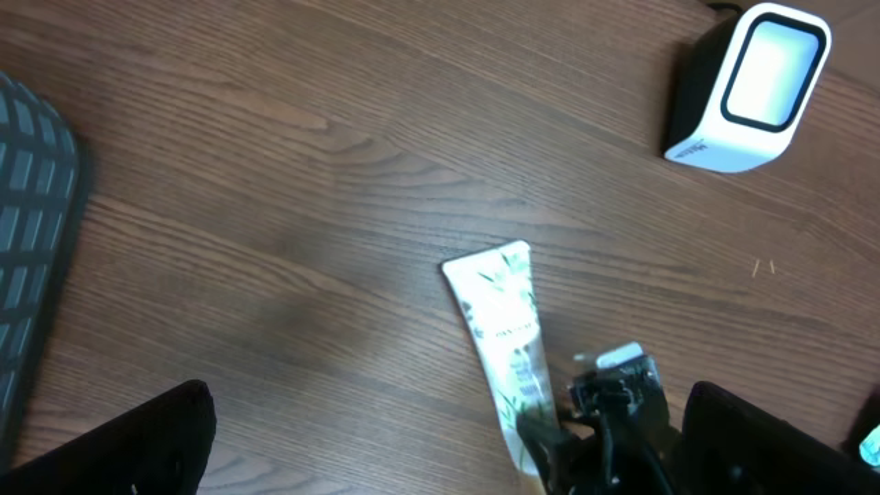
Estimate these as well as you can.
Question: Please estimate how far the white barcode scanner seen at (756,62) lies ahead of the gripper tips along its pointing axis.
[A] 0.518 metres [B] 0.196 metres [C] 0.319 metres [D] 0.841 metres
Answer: C

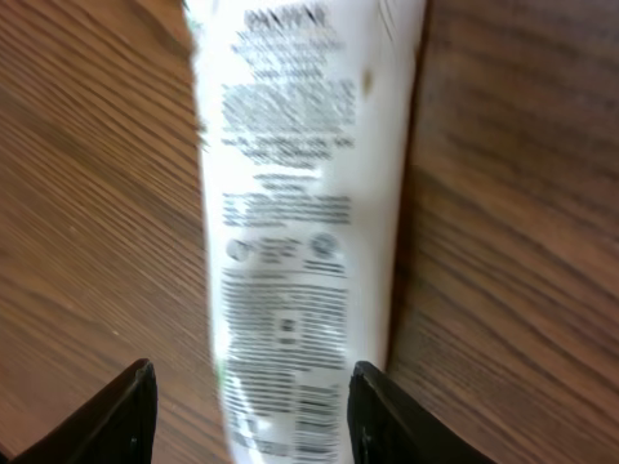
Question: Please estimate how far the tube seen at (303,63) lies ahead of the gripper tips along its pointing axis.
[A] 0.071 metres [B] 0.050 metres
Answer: B

